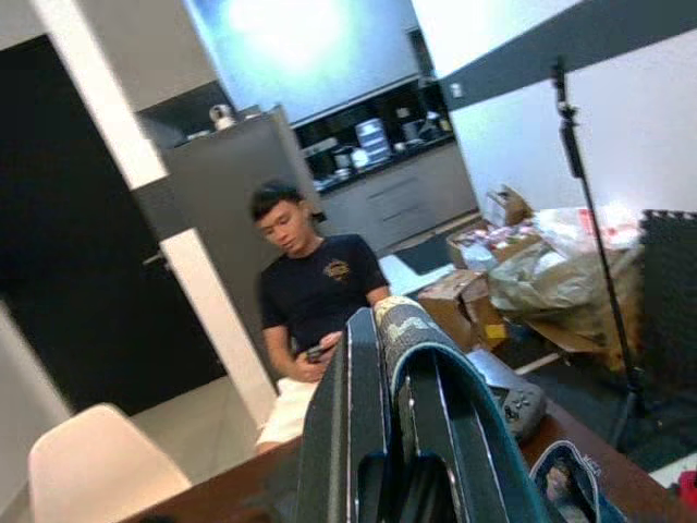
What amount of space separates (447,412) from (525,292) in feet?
5.291

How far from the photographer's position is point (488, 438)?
0.070 metres

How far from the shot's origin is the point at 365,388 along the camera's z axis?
0.074 metres

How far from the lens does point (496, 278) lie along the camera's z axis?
5.557ft

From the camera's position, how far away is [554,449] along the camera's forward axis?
41.3cm

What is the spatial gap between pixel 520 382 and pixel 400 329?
63.7 centimetres

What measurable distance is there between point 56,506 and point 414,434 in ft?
4.295

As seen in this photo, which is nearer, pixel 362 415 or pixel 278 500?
pixel 362 415

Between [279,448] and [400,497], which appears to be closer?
[400,497]

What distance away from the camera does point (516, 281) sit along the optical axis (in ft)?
5.277

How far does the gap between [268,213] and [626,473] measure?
3.409 ft

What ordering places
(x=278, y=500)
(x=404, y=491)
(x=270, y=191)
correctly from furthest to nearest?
(x=270, y=191) → (x=278, y=500) → (x=404, y=491)

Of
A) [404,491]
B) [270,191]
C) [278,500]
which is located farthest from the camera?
[270,191]

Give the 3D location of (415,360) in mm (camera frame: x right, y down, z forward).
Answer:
(11, 17, 77)

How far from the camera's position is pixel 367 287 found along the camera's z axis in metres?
1.395

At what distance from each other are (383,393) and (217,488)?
2.615ft

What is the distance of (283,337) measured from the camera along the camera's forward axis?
1413 mm

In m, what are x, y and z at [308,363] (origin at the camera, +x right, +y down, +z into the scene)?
(-0.117, 0.287, 1.231)

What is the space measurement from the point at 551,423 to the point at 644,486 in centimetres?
13.5

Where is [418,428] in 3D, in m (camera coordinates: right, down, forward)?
(0.010, 0.025, 0.067)

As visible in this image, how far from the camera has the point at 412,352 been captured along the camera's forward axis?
77 mm

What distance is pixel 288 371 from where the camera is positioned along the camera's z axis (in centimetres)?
130.8
